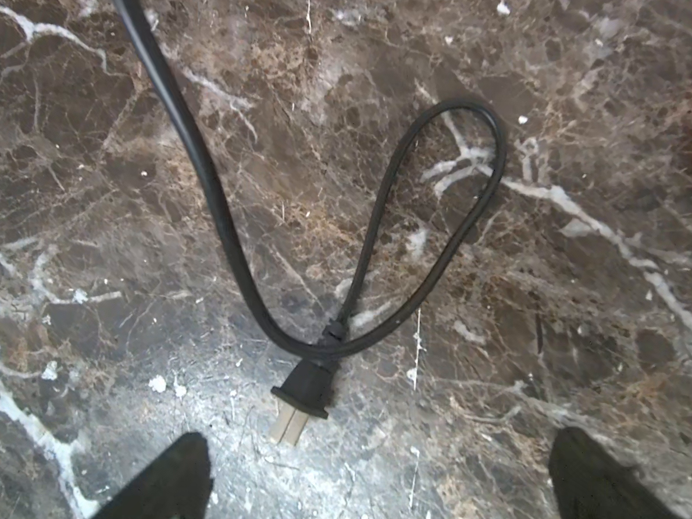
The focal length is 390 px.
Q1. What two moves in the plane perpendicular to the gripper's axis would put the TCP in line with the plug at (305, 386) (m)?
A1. Left 0.037 meters / down 0.057 meters

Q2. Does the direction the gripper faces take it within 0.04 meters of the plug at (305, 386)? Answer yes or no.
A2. No

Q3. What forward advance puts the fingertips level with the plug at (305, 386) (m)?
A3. Around 0.071 meters

